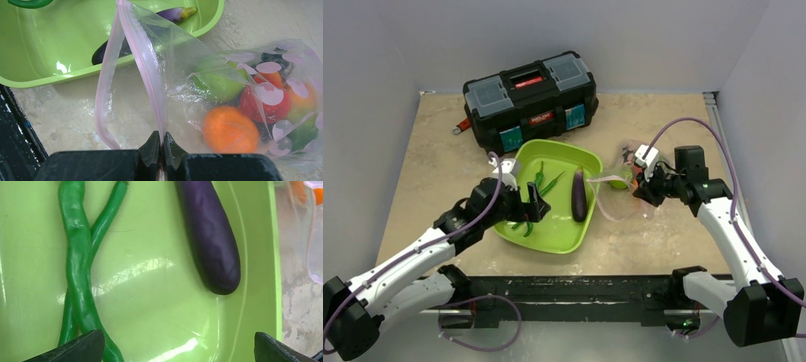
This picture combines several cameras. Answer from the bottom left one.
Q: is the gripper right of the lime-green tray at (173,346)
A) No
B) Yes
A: B
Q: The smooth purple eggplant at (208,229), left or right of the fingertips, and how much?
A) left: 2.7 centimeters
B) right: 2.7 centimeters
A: B
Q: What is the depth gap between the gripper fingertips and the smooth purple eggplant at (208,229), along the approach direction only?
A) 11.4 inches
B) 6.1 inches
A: B
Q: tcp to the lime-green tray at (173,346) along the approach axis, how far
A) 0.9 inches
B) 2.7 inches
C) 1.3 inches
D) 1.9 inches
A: B
